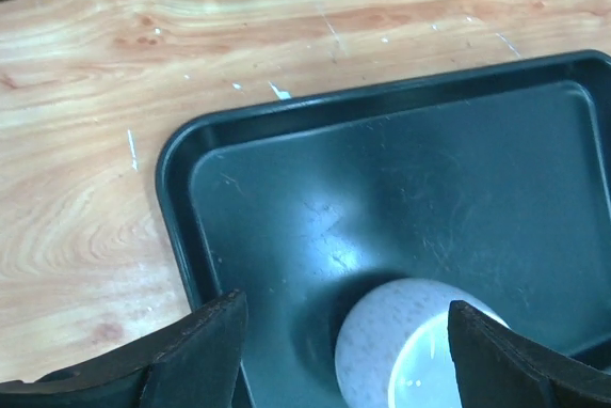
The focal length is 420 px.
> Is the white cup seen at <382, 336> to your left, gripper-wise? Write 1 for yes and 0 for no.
0
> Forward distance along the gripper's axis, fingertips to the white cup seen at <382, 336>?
21 millimeters
